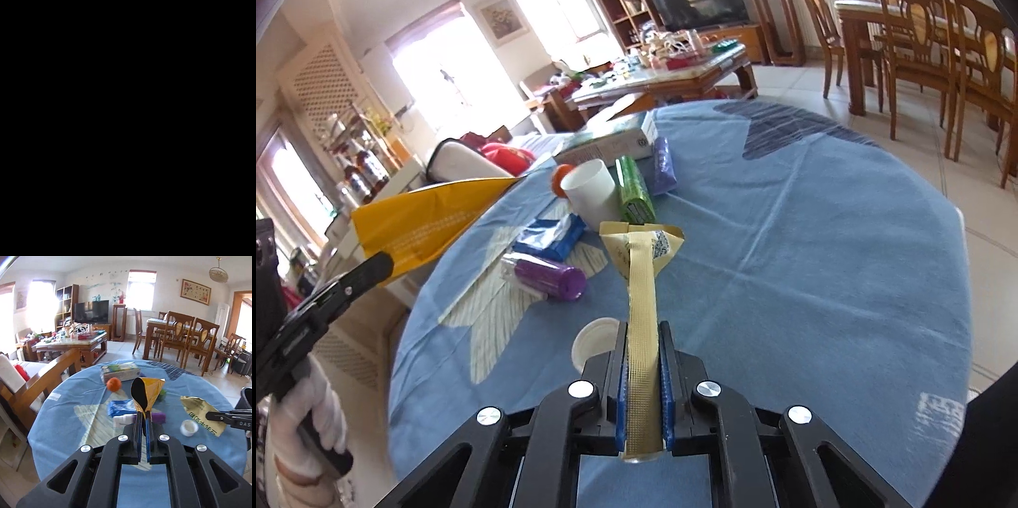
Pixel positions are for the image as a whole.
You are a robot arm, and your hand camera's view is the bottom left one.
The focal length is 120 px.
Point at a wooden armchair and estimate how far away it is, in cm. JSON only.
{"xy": [49, 380], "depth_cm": 68.0}
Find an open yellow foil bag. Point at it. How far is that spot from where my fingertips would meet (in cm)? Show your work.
Where the fingertips would meet: pixel (143, 416), depth: about 13.1 cm
Open yellow foil bag: pixel (152, 391), depth: about 13.8 cm
Forward = object depth - fingertip depth = 13.8 - 13.1 = 0.7 cm
Right of the fingertips: about 1.0 cm
Down from the fingertips: about -2.7 cm
Distance = sqrt(forward^2 + right^2 + down^2) = sqrt(0.7^2 + 1.0^2 + (-2.7)^2) = 3.0 cm
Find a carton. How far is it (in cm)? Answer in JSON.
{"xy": [120, 372], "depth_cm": 35.1}
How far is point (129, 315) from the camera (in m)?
3.104
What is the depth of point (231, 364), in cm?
260.3
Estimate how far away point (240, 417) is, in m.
0.148
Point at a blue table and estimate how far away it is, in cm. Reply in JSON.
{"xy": [73, 395], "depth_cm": 28.8}
